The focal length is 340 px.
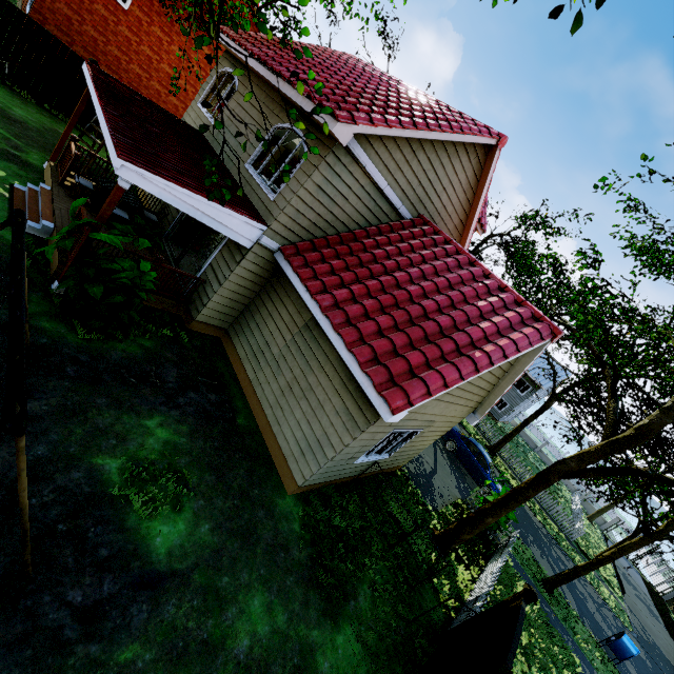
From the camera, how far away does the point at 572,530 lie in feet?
87.6

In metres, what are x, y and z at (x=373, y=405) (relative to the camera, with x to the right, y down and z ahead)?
(0.73, 1.39, 6.80)

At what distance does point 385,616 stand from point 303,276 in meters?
7.54

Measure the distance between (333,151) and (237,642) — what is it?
29.6 feet

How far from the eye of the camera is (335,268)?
8344 mm

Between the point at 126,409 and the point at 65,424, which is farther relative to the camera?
the point at 126,409

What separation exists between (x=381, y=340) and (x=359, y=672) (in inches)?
227

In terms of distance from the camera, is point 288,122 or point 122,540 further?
point 288,122

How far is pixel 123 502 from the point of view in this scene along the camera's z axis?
499cm

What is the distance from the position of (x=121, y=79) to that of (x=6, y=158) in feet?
38.0

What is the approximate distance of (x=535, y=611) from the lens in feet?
39.8

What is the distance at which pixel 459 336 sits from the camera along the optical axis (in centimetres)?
727

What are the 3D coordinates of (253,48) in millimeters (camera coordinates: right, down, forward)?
(-2424, -8340, 9758)

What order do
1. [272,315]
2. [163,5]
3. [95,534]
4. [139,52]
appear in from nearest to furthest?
1. [95,534]
2. [272,315]
3. [163,5]
4. [139,52]

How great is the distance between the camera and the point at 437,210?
1081cm

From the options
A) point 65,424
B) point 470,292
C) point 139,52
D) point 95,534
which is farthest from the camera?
point 139,52

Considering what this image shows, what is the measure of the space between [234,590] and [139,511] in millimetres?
1891

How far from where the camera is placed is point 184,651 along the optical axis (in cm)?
421

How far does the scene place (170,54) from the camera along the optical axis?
17062 mm

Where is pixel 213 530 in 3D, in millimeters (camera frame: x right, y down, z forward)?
(-2090, 3264, 5691)

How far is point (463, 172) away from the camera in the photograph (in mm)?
10156

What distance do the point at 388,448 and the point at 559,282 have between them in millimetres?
6767

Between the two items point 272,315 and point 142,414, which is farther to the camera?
point 272,315
